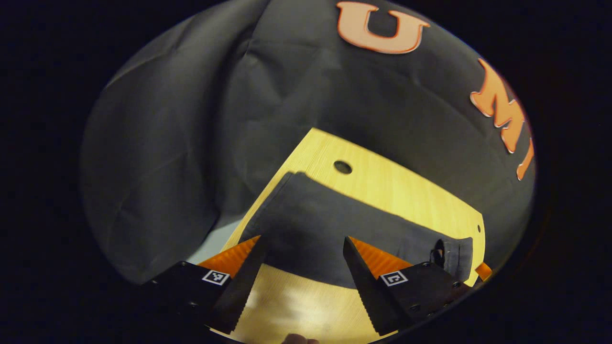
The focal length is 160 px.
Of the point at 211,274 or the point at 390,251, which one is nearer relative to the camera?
the point at 211,274

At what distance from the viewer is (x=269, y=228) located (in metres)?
0.20

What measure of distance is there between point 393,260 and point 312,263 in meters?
0.13

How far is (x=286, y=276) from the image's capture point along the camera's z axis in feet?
0.52

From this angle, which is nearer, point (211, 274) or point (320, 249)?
point (211, 274)

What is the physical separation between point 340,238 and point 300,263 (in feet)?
0.25

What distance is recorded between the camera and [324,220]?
233 mm

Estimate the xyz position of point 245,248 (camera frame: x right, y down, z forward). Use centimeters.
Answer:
(-4.9, 6.8, 10.6)

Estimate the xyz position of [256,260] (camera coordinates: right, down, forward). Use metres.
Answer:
(-0.041, 0.083, 0.108)

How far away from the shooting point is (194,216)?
1.785 ft

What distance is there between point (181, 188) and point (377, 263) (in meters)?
0.60

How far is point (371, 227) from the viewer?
240 millimetres

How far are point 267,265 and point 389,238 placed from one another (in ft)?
0.71

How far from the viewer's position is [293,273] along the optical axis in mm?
163

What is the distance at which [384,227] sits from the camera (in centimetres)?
24.4

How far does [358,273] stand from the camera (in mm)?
85

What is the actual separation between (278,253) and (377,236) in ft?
0.55

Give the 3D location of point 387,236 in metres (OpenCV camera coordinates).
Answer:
(0.150, 0.127, 0.230)

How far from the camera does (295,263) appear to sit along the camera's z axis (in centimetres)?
17.3
